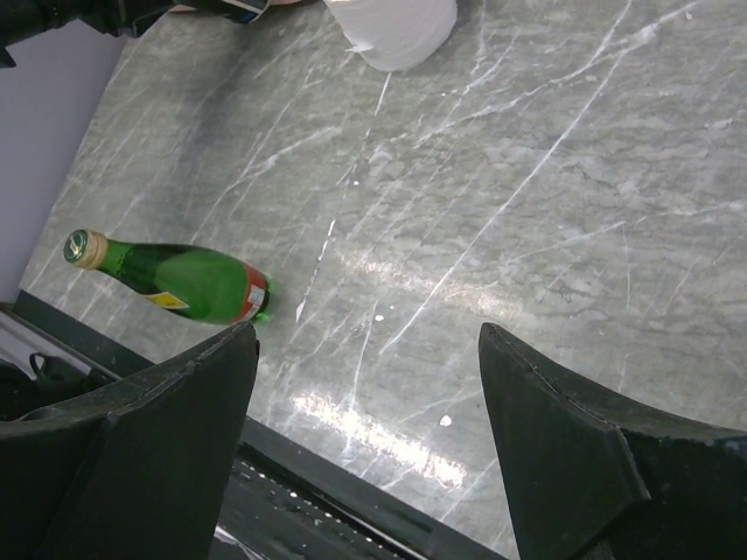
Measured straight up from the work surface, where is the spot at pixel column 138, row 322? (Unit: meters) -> It's 0.000 m up.
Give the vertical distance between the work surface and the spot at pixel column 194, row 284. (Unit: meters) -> It's 0.098 m up.
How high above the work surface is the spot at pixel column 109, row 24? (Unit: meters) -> It's 0.134 m up.
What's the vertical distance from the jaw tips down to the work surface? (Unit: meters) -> I'd estimate 0.242 m.
